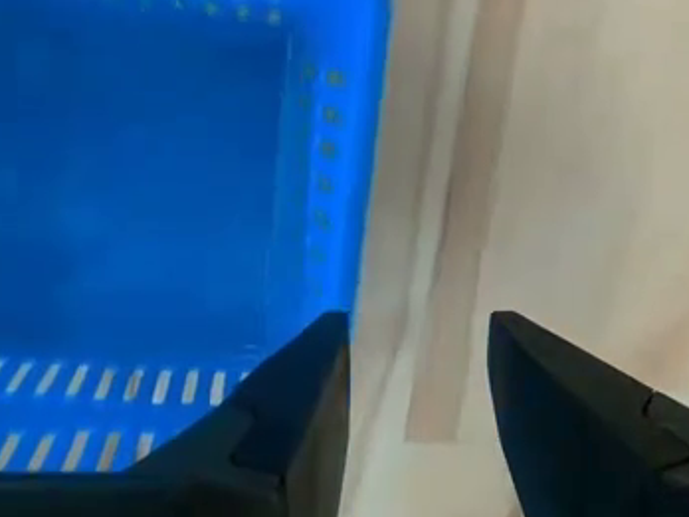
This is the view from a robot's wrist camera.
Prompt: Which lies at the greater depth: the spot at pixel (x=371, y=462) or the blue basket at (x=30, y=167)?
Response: The spot at pixel (x=371, y=462).

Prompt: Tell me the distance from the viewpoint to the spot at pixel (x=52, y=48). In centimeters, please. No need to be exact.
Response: Roughly 16 cm.

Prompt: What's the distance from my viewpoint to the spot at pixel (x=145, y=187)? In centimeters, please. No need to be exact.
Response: Roughly 17 cm.

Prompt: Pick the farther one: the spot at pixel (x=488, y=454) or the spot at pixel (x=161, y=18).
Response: The spot at pixel (x=488, y=454).

